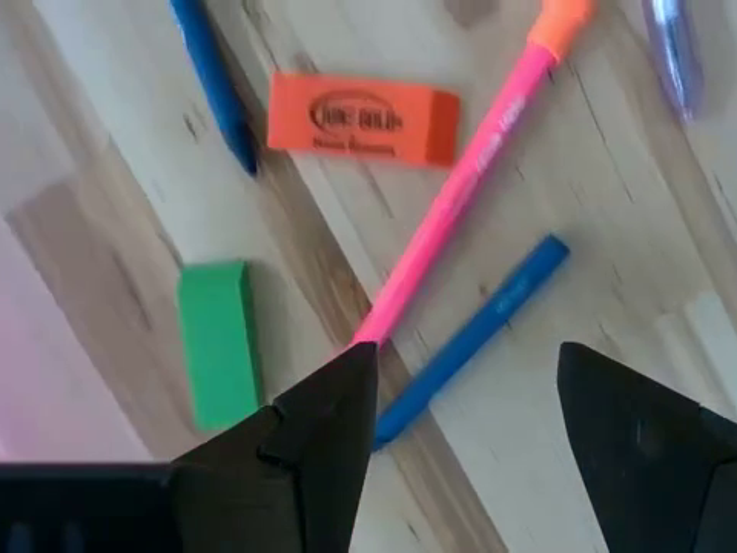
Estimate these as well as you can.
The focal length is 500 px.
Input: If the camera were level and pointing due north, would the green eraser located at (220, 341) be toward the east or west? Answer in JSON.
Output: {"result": "west"}
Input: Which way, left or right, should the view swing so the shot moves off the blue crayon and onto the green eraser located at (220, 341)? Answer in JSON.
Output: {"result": "left"}
